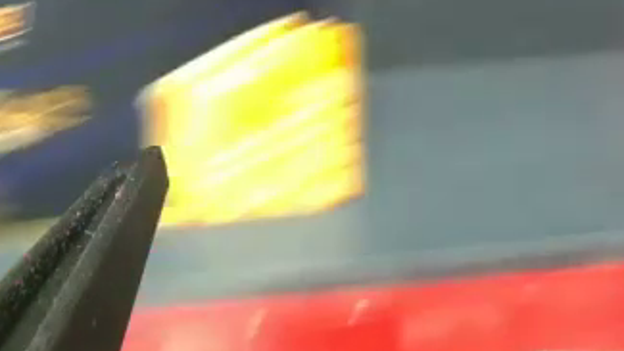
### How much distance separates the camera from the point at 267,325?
The point at 267,325 sits about 9.1 inches away.

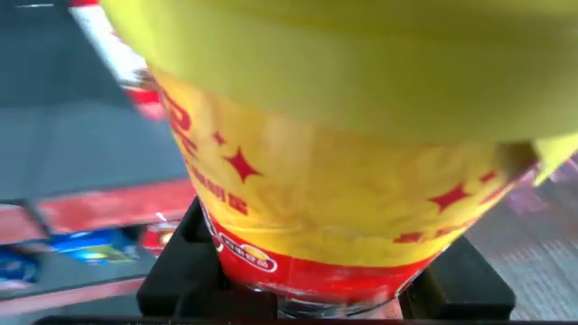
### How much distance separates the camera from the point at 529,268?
The point at 529,268 sits about 17.1 inches away.

